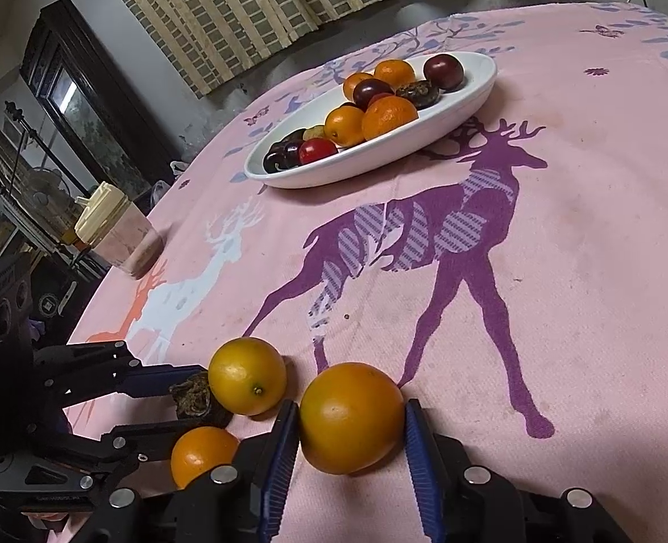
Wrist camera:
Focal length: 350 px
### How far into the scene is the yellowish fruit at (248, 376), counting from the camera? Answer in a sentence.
The estimated depth of the yellowish fruit at (248, 376) from the camera is 141 millimeters.

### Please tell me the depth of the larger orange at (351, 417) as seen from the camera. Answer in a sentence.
The camera's distance to the larger orange at (351, 417) comes out to 100 millimeters.

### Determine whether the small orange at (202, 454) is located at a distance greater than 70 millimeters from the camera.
Yes.

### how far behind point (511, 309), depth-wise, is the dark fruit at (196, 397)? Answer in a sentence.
Along the optical axis, the dark fruit at (196, 397) is offset behind point (511, 309) by 34 millimeters.

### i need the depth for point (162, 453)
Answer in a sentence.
The camera's distance to point (162, 453) comes out to 138 millimeters.

